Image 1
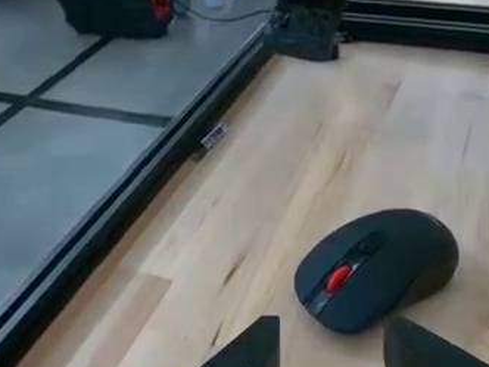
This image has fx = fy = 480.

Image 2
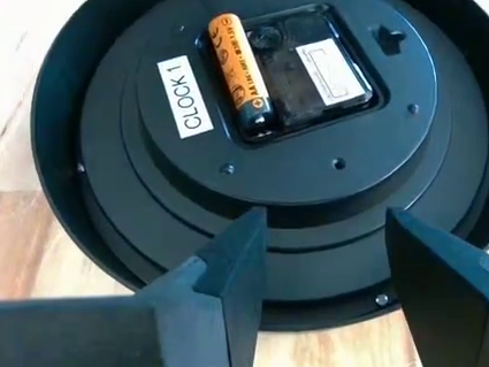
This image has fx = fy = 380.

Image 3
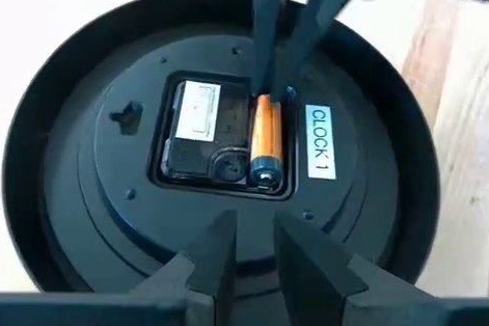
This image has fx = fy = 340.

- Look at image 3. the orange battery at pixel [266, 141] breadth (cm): 1.4
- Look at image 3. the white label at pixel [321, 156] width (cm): 1.3
